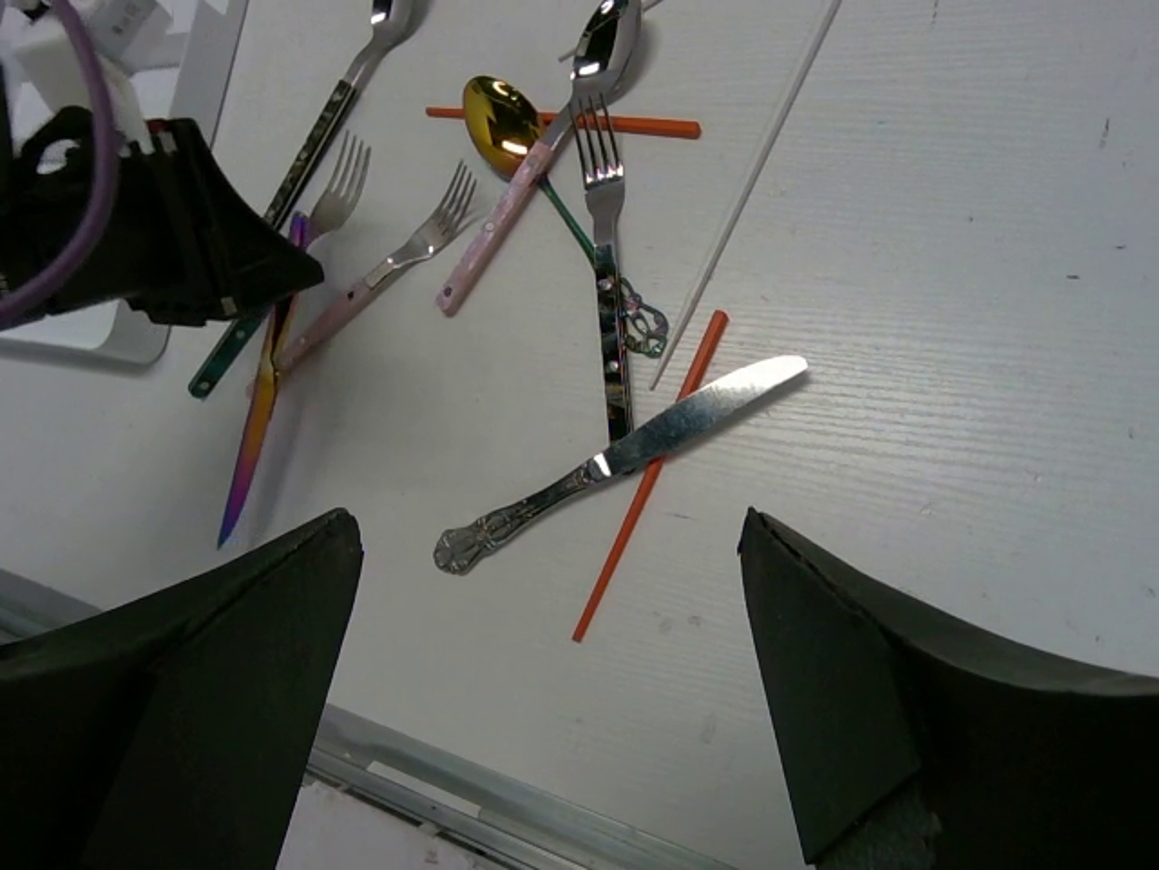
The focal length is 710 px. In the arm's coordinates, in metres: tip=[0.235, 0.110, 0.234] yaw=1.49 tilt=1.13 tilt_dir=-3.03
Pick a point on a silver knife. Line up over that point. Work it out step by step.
Silver knife: at (714, 403)
Where the gripper would land: (734, 563)
Error right in the picture ≈ -0.005 m
Error up in the picture ≈ 0.080 m
Picture right, in the arm's axes = (cos(yaw), sin(yaw)) = (cos(1.49), sin(1.49)) = (0.081, 0.997)
Picture up, in the arm's axes = (-sin(yaw), cos(yaw)) = (-0.997, 0.081)
Move = error right × picture right + error up × picture up = -0.005 × (0.081, 0.997) + 0.080 × (-0.997, 0.081) = (-0.080, 0.001) m
Target = tip + move = (0.235, 0.110) + (-0.080, 0.001) = (0.155, 0.111) m
Length of the move = √((-0.080)² + 0.001²) = 0.080 m
Already lined up (within 0.02 m)? 0.080 ≥ 0.02, so no
